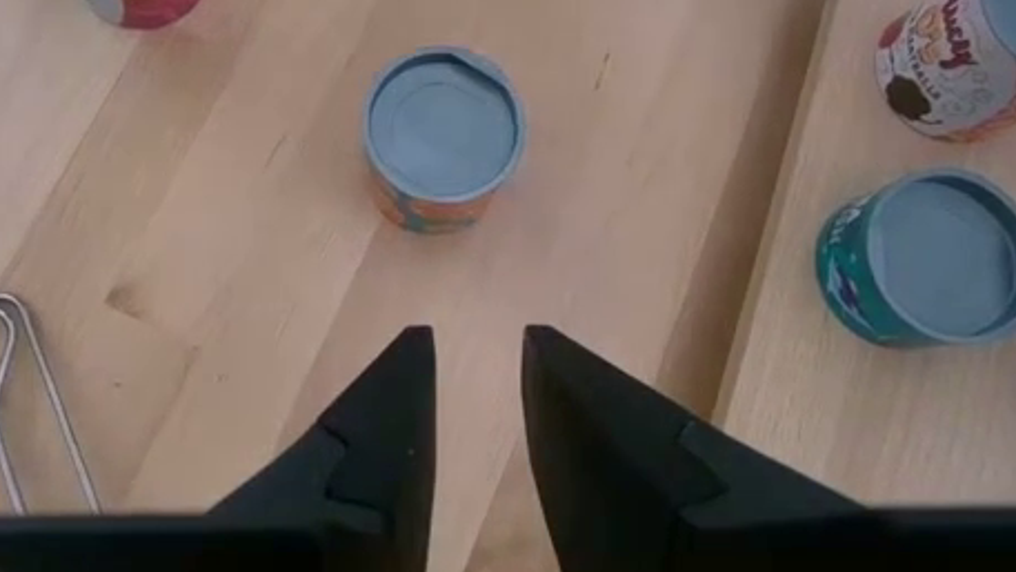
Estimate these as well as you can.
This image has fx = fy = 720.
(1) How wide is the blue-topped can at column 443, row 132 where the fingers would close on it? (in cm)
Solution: 6.2 cm or so.
